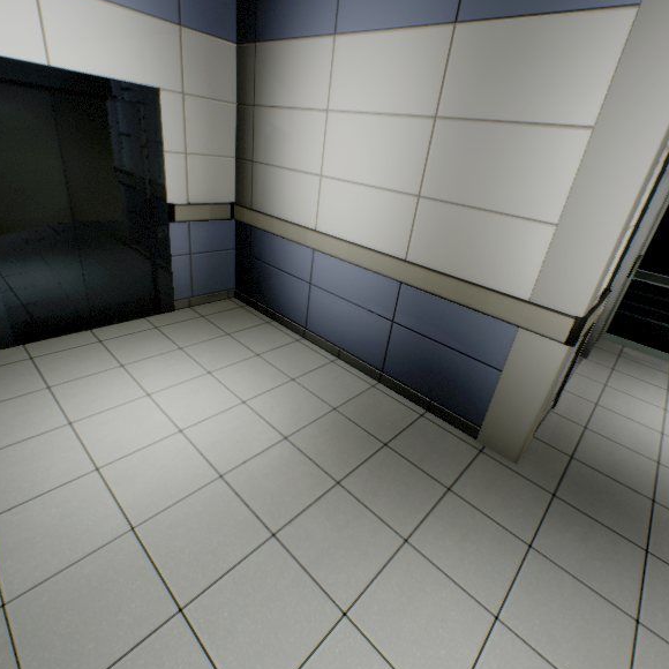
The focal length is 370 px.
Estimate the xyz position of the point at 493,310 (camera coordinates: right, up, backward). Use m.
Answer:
(1.05, 0.16, -2.42)

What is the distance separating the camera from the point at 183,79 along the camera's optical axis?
3.26 meters

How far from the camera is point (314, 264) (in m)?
3.52

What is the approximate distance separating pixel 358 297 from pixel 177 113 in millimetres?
2369

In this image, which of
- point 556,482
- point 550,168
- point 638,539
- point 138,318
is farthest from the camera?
point 138,318

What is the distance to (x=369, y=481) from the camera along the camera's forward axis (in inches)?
92.4

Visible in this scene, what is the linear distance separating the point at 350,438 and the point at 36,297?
297 cm

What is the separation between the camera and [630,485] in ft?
8.49

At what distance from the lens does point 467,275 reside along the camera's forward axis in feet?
8.28

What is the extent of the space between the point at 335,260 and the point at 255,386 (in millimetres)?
1314

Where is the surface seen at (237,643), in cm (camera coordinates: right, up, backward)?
(-39, -125, -155)

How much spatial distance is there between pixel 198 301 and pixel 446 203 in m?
2.99

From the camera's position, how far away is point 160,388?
2904mm

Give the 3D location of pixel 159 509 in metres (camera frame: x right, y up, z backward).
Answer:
(-0.93, -0.93, -2.02)

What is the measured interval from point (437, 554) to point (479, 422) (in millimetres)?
1079

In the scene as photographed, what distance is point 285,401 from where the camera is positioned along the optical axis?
9.64 feet

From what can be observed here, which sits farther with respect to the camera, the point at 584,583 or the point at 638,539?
the point at 638,539

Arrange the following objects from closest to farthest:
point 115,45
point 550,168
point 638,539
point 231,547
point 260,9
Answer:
point 231,547, point 550,168, point 638,539, point 115,45, point 260,9

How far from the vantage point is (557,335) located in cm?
219

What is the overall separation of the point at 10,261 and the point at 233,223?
2021mm

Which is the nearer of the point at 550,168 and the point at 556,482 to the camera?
the point at 550,168

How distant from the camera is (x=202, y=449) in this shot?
2.42 m
